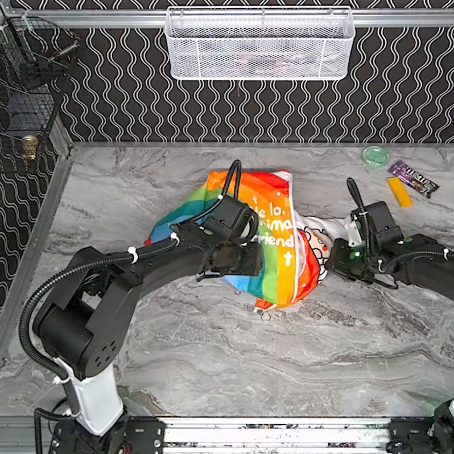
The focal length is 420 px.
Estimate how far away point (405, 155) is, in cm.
120.5
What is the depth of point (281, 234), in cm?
93.2
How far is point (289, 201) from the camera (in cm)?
94.9
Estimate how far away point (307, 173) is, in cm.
116.5
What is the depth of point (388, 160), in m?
1.176
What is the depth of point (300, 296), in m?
0.927
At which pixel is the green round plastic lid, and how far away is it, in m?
(374, 155), 1.182 m
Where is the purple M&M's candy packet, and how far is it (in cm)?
(410, 176), 113.4 cm
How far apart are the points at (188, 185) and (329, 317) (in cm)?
49.2
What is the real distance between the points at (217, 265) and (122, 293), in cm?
23.8
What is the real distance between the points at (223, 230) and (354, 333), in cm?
38.3
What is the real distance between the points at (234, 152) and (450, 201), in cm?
58.9
